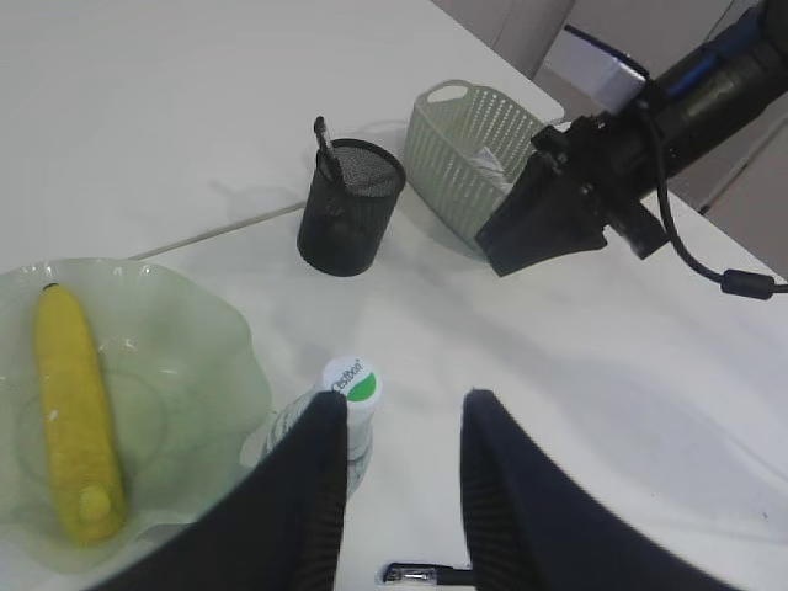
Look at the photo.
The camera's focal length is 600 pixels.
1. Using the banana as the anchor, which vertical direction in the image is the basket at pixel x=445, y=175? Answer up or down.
up
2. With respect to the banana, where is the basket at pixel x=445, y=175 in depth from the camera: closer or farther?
farther
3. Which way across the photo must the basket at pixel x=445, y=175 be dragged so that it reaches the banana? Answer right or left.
left
